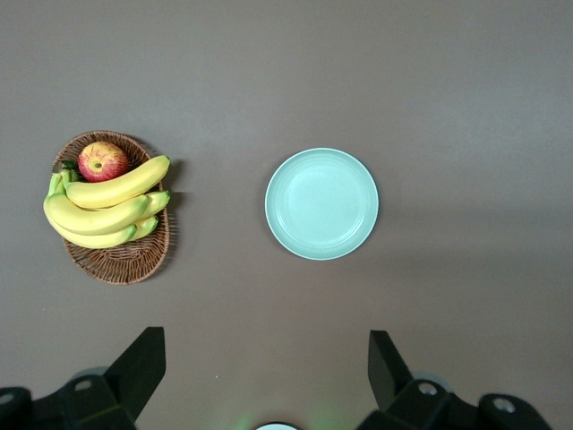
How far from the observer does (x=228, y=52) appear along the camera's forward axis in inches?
23.60

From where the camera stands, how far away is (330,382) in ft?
2.278

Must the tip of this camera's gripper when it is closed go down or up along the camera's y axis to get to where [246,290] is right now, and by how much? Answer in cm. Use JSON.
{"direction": "down", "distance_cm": 7.6}

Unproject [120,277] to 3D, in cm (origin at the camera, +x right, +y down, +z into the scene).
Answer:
(-31.8, 11.0, 65.0)

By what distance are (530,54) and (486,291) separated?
1.384 ft

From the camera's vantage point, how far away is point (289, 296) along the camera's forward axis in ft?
2.193

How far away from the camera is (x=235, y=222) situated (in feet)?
2.130

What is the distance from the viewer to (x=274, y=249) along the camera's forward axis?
0.654 metres

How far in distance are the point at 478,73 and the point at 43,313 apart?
93.8cm

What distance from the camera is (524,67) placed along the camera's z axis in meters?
0.584

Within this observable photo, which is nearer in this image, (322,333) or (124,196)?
(124,196)

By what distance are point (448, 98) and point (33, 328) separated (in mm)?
914

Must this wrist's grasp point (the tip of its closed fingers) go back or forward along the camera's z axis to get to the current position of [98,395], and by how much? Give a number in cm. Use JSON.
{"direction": "back", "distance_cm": 6.5}

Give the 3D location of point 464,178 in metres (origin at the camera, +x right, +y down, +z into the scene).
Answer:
(0.313, -0.072, 0.618)

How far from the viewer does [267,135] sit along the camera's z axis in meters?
0.621

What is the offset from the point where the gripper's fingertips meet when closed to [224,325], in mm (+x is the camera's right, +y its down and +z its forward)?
(-118, 149, 520)

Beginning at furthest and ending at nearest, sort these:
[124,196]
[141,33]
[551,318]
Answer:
1. [551,318]
2. [141,33]
3. [124,196]

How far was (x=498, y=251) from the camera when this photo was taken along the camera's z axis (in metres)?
0.636

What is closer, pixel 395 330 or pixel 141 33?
pixel 141 33

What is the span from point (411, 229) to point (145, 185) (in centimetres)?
47.3

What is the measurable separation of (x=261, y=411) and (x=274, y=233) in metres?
0.384

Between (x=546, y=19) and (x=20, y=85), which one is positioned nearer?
(x=546, y=19)

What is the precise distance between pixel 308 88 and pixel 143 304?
1.697 ft

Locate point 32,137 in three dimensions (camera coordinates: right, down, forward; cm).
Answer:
(-47.6, -15.1, 63.8)

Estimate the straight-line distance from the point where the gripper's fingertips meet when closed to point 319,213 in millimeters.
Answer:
480

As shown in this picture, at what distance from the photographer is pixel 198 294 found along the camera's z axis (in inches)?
26.62

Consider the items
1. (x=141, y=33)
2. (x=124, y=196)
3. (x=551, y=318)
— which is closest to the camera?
(x=124, y=196)
